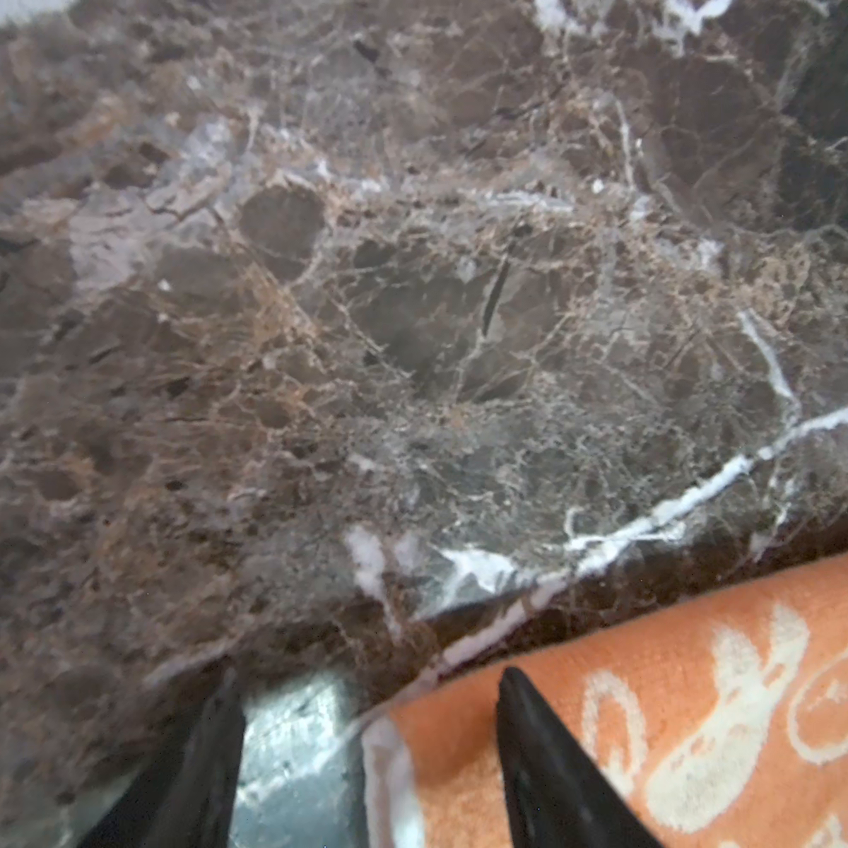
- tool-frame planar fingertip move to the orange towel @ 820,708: right: 13.9 centimetres, down: 4.9 centimetres
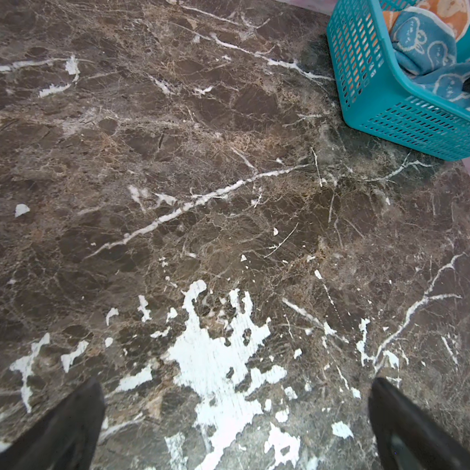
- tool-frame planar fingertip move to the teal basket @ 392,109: right: 21.8 centimetres, up: 7.0 centimetres
